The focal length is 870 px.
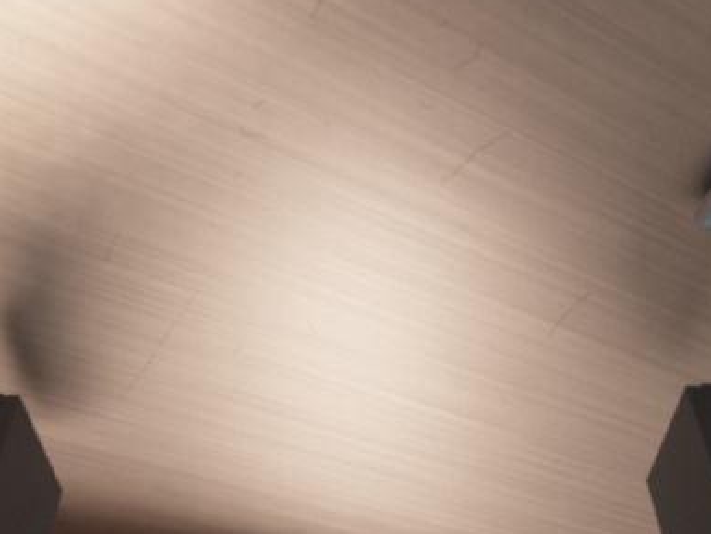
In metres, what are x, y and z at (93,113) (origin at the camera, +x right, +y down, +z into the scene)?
(-0.028, -0.017, 0.096)

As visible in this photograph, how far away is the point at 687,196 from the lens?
4.23 inches

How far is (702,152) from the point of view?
10.3cm

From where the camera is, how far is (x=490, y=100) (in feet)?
0.32

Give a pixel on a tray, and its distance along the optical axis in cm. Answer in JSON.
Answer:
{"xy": [370, 239], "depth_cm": 11.0}

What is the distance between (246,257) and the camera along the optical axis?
4.39 inches

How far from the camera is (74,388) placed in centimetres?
12.8

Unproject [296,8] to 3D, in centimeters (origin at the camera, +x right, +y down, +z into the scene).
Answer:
(-0.6, -2.6, 8.8)

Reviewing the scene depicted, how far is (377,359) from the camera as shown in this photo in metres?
0.13

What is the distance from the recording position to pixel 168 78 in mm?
93

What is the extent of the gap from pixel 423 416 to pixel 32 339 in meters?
0.06

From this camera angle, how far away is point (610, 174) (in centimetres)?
10.5
